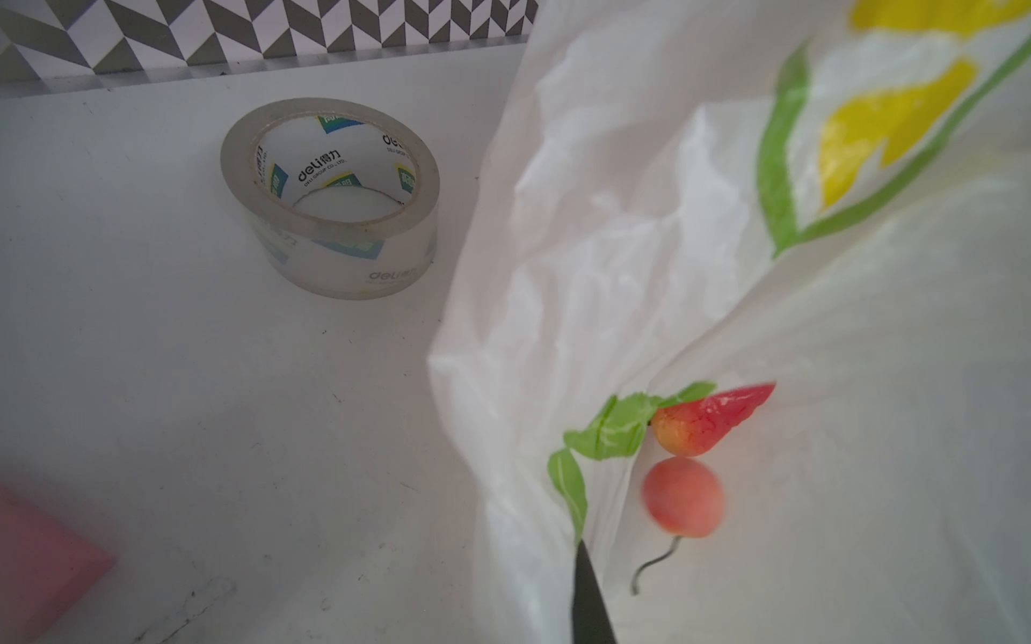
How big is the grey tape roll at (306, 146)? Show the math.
Physical size ≈ 10.8 cm
Edges: (322, 294), (334, 100)
Apparent size = √((334 − 322)² + (294 − 100)²) = 194 px
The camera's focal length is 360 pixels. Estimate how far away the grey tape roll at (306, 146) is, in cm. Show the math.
Depth = focal length × physical size ÷ apparent size = 360 × 10.8 ÷ 194 = 20.0 cm
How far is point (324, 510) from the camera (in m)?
0.17
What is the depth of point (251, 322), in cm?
19.7
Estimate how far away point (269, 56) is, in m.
0.28
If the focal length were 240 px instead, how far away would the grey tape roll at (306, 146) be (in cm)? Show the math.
Depth = focal length × physical size ÷ apparent size = 240 × 10.8 ÷ 194 = 13.4 cm
